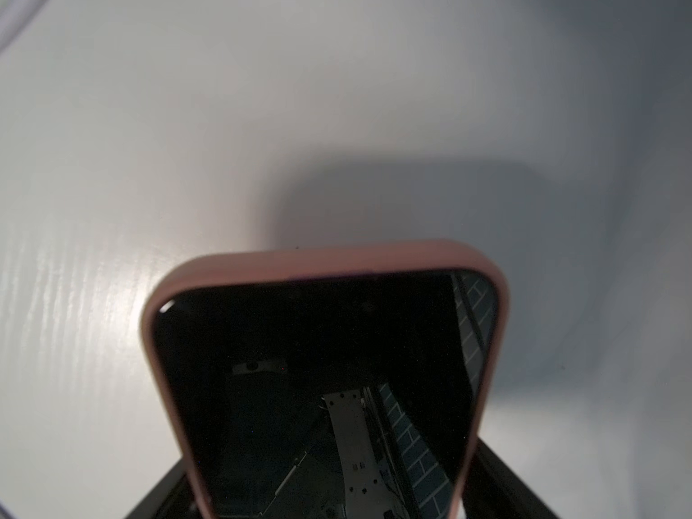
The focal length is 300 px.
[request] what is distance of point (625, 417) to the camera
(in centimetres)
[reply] 11.3
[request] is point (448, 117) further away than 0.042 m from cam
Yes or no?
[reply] Yes.
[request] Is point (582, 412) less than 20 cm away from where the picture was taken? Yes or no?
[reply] Yes.
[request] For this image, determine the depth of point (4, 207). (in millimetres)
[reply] 82
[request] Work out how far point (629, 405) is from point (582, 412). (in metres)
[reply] 0.016
